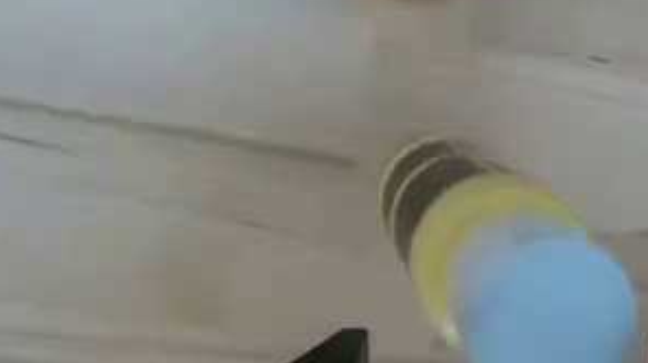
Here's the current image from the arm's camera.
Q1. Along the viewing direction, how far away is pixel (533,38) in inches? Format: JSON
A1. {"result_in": 7.5}

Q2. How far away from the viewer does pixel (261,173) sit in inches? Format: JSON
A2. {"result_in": 7.7}

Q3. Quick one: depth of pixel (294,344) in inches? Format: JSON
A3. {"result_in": 8.1}

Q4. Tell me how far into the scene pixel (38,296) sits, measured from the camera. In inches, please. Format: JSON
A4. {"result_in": 7.9}

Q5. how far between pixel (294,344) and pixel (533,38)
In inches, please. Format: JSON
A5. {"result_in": 4.3}

